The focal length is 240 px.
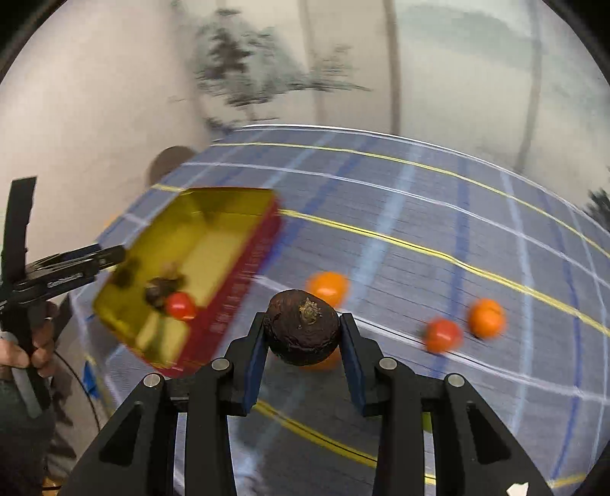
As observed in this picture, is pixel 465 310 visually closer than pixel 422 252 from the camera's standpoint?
Yes

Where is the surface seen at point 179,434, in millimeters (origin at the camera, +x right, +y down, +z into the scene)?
(-112, 159, 146)

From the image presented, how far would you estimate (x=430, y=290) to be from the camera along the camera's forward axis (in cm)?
21.1

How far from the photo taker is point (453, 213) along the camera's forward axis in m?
0.277

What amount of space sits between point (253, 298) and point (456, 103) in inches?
32.86

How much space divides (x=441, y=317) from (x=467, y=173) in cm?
32.0

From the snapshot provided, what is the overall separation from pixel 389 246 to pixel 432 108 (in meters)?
0.692

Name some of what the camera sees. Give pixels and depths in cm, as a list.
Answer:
- gold tray [213, 244]: 30.2 cm
- orange fruits [485, 318]: 15.5 cm
- dark brown fruit [303, 326]: 10.3 cm

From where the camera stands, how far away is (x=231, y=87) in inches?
44.94

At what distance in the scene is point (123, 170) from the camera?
45.78 inches

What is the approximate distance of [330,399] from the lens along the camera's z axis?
6.42 inches

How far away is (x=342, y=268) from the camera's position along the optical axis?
0.247 m

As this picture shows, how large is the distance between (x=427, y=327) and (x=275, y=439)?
0.163 metres

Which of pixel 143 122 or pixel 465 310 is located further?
pixel 143 122

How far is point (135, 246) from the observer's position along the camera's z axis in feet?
0.860

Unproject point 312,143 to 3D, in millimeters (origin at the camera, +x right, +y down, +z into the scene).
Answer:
(20, -259, 480)

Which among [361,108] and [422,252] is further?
[361,108]

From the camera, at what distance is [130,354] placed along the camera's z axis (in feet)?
0.674
